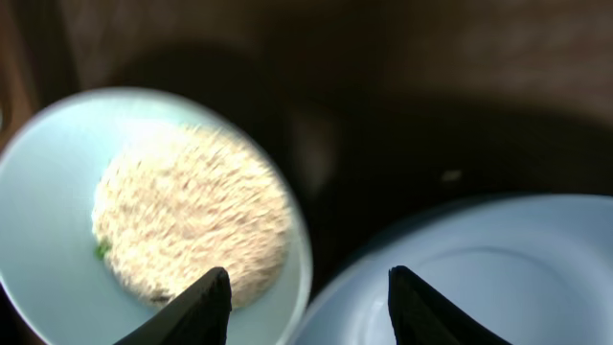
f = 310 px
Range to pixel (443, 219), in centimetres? I'd estimate 13.6cm.
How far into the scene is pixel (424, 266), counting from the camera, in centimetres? Somewhere near 15.1cm.
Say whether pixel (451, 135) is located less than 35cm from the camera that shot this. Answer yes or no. Yes.
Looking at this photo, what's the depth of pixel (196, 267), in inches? The camera is 5.8in from pixel (196, 267).
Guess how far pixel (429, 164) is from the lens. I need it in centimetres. Roughly 14.4cm from the viewpoint.
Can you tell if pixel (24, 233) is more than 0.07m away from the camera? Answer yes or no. Yes.
